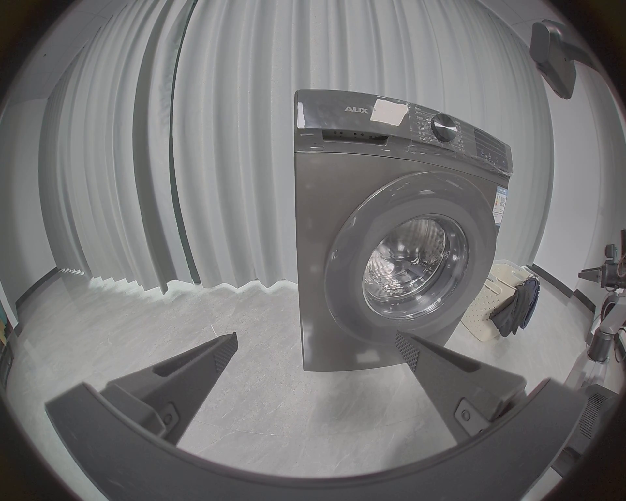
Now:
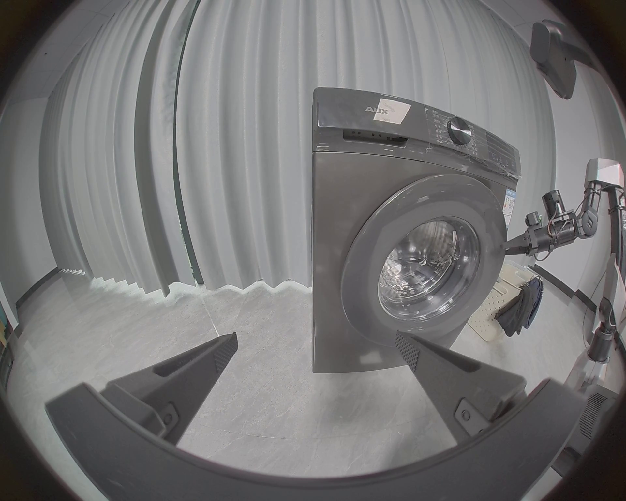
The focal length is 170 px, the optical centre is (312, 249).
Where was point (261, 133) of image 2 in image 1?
[255, 135]
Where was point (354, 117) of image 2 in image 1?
[333, 117]
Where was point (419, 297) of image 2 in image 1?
[408, 296]
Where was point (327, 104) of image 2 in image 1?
[307, 106]
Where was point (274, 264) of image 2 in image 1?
[269, 263]
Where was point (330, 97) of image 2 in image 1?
[310, 99]
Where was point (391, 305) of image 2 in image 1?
[376, 303]
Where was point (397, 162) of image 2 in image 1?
[378, 161]
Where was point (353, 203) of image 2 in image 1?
[335, 202]
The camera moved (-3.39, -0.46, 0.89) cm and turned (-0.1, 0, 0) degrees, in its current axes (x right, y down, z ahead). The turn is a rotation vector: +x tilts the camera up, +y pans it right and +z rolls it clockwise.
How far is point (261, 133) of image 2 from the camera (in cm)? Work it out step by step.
In image 1: (255, 135)
Lens distortion: too large to triangulate
Depth by eye ≈ 69.7 cm
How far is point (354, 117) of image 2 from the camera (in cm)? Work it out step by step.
In image 1: (333, 117)
Lens distortion: too large to triangulate
Depth by eye ≈ 23.7 cm
